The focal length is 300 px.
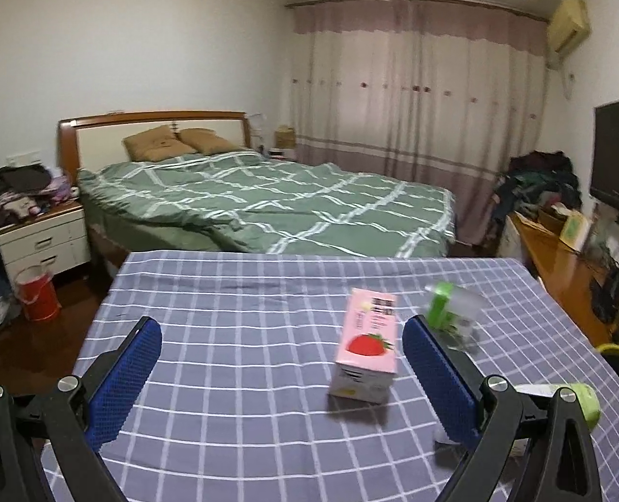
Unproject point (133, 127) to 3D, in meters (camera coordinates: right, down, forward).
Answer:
(-1.290, -0.923, 1.797)

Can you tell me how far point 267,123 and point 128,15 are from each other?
2.03m

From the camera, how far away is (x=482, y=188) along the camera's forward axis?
2.52 m

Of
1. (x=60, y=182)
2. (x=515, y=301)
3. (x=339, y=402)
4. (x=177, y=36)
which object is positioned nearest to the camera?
(x=339, y=402)

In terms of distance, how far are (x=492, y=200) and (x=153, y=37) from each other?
3.35 metres

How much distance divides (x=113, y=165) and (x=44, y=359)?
1339 millimetres

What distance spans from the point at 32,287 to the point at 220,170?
143.1 cm

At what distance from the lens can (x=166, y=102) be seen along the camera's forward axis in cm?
204.0

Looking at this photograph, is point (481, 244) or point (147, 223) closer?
point (147, 223)

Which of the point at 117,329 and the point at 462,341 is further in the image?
the point at 462,341

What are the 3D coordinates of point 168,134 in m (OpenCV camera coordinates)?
(-1.080, -0.908, 2.002)

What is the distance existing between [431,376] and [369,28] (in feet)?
11.41

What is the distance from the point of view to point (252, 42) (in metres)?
2.60

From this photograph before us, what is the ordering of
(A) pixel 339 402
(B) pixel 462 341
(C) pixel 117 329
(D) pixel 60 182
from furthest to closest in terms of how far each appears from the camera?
1. (D) pixel 60 182
2. (B) pixel 462 341
3. (C) pixel 117 329
4. (A) pixel 339 402

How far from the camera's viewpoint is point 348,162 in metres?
3.12

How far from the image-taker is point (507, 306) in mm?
355

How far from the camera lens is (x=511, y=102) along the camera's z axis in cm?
213.0

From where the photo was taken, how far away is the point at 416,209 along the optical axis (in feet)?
4.82

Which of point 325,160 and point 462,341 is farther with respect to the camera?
point 325,160

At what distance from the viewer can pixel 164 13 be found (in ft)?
5.42

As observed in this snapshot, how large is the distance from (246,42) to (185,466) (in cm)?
337.6

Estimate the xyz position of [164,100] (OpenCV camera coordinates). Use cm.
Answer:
(-117.0, -124.1, 201.1)

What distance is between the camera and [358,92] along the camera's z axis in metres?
2.84
